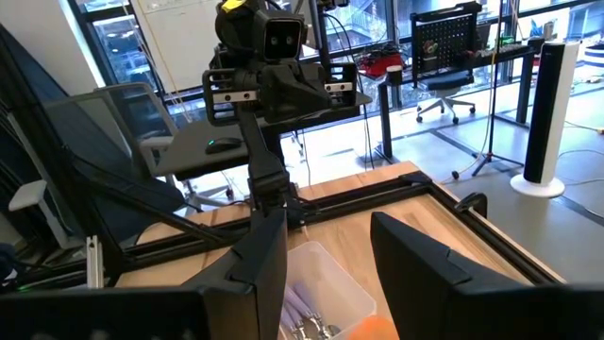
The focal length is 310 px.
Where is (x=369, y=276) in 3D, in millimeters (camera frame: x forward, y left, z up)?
(538, -109, -187)

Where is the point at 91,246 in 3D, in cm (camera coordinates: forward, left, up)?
(61.7, 44.1, -15.7)

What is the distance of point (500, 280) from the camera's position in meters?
0.06

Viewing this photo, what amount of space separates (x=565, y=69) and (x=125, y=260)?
2229mm

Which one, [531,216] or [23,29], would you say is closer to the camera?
[531,216]

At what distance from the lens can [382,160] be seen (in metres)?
2.83

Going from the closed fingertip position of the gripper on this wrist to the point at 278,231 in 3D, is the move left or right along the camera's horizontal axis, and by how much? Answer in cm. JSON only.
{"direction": "left", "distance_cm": 1.9}

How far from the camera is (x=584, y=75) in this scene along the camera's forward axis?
3652mm

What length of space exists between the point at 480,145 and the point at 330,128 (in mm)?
1663

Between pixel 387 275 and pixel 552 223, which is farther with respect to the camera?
pixel 552 223

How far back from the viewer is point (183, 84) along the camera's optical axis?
2999 millimetres

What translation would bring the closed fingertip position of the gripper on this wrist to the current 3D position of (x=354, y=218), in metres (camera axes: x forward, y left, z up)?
(0.587, -0.096, -0.092)

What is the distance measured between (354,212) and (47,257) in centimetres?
278.8

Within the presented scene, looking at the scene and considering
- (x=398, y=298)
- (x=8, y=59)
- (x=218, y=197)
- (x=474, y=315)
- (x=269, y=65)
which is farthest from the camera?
(x=218, y=197)

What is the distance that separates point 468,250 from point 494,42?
8.425 ft

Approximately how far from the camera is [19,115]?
19.93 inches

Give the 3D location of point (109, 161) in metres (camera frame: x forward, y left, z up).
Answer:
(1.872, 1.225, 0.055)

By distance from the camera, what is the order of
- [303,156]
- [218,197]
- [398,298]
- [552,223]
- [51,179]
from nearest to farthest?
[398,298]
[51,179]
[552,223]
[218,197]
[303,156]

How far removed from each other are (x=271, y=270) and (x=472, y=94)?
4314 millimetres

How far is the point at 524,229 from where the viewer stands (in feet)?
5.76

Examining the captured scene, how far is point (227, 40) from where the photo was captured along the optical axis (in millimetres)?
376

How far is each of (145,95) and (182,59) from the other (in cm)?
114.8

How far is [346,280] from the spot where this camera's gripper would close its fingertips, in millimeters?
394

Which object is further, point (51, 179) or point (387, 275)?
point (51, 179)

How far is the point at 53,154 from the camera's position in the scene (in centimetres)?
53.8

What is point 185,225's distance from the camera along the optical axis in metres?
0.65

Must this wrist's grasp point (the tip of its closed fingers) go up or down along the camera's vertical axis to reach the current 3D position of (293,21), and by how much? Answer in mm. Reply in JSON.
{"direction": "up", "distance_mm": 180}
